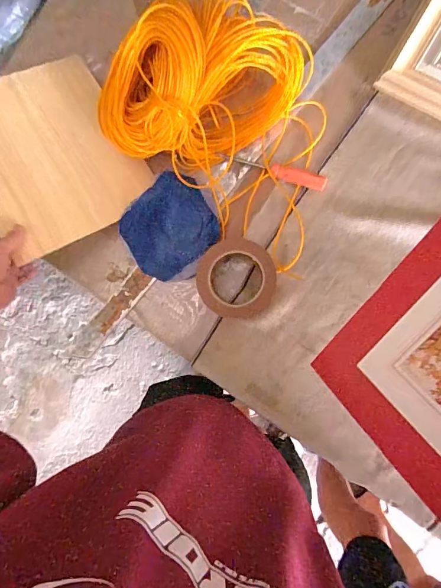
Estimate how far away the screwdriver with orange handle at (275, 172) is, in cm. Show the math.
Edge pixels: (233, 158), (326, 185)
Actual size ≈ 14.6 cm
Size in the image = √((326 - 233)² + (185 - 158)²) = 97 px
Focal length ≈ 380 px
Distance from the camera = focal length × actual size / size in the image = 380 × 14.6 / 97 = 57.2 cm
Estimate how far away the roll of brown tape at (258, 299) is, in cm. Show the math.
Edge pixels: (237, 237), (237, 318)
Actual size ≈ 12.1 cm
Size in the image = 318 - 237 = 81 px
Distance from the camera = focal length × actual size / size in the image = 380 × 12.1 / 81 = 56.8 cm
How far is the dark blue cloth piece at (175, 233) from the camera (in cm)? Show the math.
Edge pixels: (204, 196), (137, 265)
Actual size ≈ 14.6 cm
Size in the image = √((204 - 137)² + (265 - 196)²) = 96 px
Distance from the camera = focal length × actual size / size in the image = 380 × 14.6 / 96 = 57.8 cm
